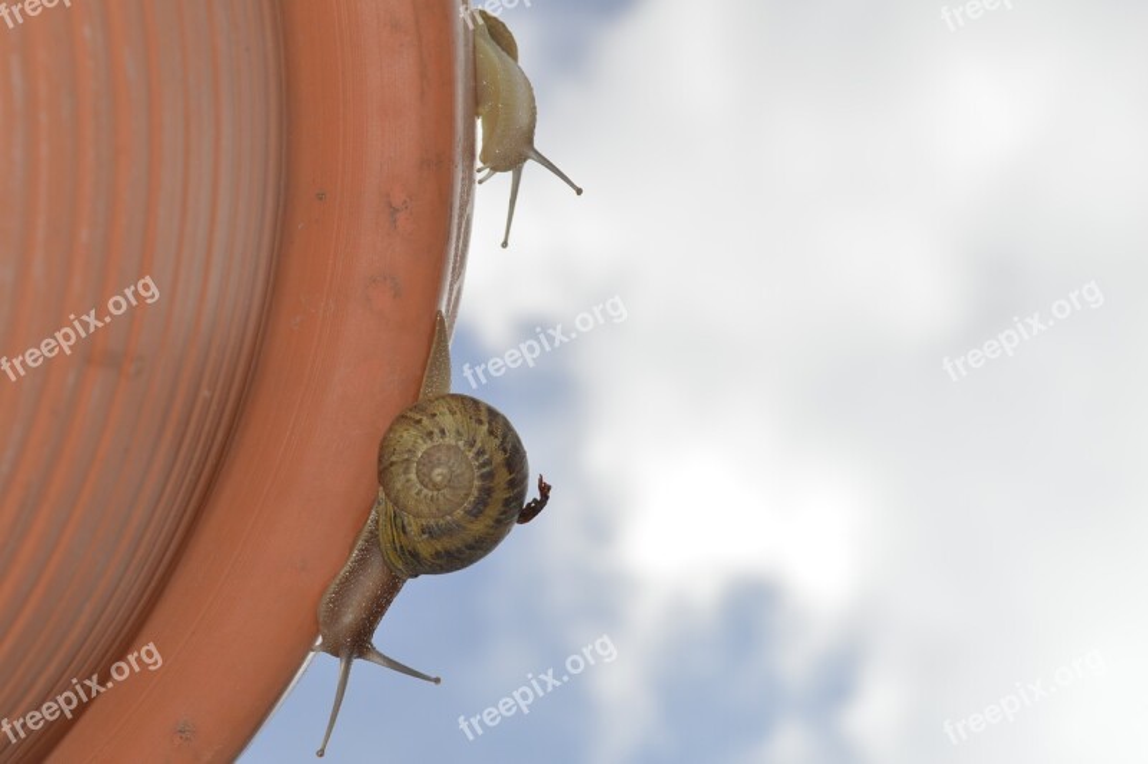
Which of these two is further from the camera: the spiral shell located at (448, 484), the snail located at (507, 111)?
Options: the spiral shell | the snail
the snail
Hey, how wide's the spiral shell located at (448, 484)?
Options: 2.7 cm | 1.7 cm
2.7 cm
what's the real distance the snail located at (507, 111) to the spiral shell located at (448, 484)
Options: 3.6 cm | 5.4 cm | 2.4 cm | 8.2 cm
8.2 cm
